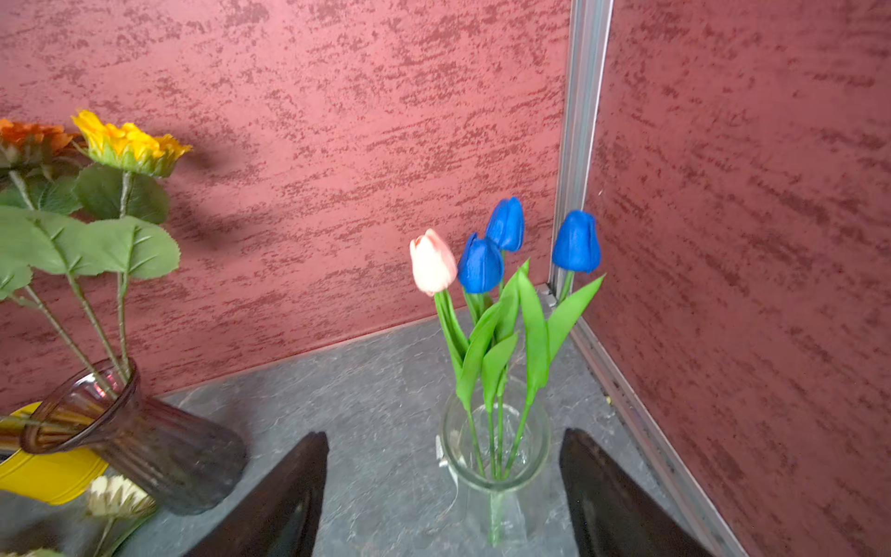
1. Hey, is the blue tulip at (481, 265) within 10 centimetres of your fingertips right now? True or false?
False.
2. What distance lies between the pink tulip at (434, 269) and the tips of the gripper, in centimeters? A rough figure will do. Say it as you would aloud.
Fifteen centimetres.
